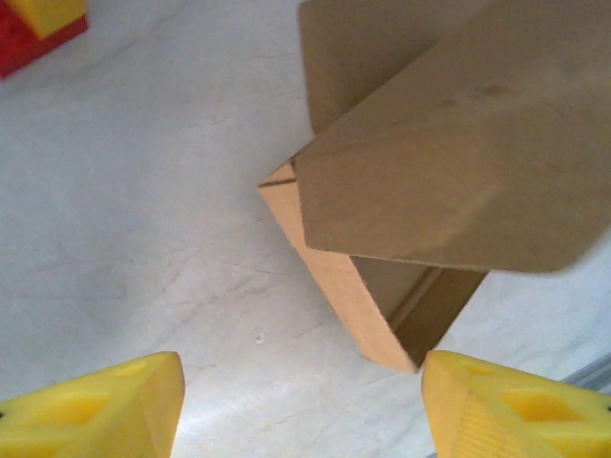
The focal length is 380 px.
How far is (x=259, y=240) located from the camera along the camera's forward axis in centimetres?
29.2

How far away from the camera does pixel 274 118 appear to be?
0.30 m

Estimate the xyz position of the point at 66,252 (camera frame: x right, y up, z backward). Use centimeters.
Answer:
(-14.9, -1.4, -23.6)

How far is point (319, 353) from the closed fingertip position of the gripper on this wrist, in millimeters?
231

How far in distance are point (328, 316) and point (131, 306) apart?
155mm

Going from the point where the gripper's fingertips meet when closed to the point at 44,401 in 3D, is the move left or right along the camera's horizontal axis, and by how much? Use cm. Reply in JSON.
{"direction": "left", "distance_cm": 4.7}

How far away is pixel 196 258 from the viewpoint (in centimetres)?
27.1

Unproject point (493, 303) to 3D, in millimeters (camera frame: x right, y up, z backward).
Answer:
(210, -80, -406)

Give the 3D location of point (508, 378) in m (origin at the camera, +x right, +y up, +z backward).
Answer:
(0.041, -0.029, -0.073)

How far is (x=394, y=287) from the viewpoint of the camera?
1.036 ft

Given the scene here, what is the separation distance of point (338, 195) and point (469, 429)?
0.334 ft

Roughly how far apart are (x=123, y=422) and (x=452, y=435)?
0.211 feet

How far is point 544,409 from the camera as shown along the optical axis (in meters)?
0.07

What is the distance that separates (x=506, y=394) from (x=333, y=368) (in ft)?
0.86

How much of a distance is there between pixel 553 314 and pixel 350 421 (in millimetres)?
301

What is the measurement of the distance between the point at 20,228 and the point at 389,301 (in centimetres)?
26.6

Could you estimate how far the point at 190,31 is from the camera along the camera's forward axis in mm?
274

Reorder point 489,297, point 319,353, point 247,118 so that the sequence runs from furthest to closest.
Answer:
point 489,297 → point 319,353 → point 247,118

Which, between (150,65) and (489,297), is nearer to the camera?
(150,65)

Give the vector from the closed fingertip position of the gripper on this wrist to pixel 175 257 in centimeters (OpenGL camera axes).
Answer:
(-8.9, 1.6, -17.2)

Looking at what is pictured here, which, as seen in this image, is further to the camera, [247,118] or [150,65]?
[247,118]

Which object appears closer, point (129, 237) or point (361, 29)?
point (129, 237)

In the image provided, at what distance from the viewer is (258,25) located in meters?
0.30

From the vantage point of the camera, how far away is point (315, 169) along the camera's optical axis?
0.16 metres

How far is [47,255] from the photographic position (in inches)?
9.13

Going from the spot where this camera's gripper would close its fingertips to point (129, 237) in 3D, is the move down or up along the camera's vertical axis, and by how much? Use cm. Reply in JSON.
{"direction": "up", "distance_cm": 3.1}

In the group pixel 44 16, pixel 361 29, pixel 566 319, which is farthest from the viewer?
pixel 566 319
